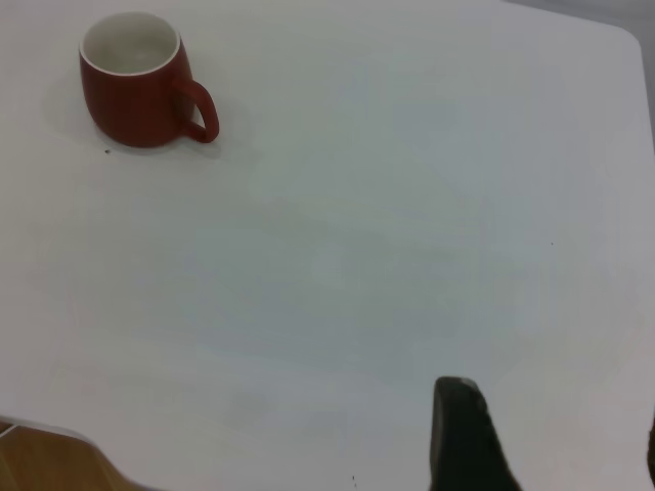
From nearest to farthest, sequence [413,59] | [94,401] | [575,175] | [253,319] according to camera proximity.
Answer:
[94,401] < [253,319] < [575,175] < [413,59]

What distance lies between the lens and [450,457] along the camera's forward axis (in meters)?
0.10

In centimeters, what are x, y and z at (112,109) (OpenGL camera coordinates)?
(-17.9, 12.1, -53.7)

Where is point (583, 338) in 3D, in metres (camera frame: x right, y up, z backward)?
(0.218, -0.073, -0.523)

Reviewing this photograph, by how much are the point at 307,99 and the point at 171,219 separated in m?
0.19

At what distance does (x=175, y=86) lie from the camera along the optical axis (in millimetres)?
528

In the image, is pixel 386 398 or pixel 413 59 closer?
pixel 386 398

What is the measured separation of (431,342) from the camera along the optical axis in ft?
1.67

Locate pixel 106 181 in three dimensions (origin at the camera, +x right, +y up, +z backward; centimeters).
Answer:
(-19.2, 6.2, -56.1)

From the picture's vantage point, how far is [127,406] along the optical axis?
46.2 cm

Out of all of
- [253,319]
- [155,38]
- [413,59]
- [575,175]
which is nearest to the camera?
[253,319]

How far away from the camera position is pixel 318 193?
0.57 m

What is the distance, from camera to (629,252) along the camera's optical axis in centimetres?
57.2

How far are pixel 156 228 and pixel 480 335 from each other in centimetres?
29.0

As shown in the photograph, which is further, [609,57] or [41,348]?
[609,57]

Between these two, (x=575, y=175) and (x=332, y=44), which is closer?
(x=575, y=175)

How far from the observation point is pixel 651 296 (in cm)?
54.9

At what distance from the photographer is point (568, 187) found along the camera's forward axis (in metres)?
0.60

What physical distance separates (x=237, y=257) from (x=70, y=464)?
0.20m

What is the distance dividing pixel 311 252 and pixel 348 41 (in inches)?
10.64

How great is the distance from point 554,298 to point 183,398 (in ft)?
1.05

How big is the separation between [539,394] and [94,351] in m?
0.35

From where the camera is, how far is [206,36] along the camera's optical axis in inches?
26.18
